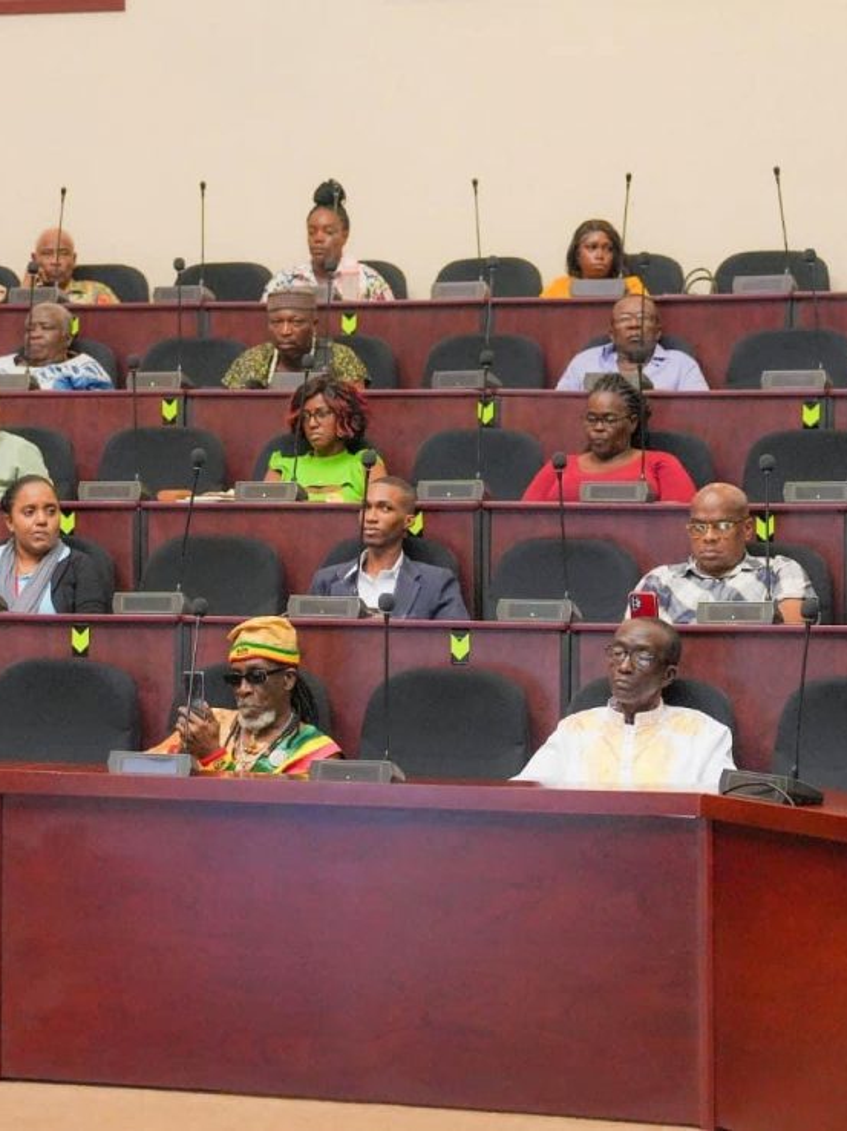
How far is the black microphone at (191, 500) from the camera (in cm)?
578.5
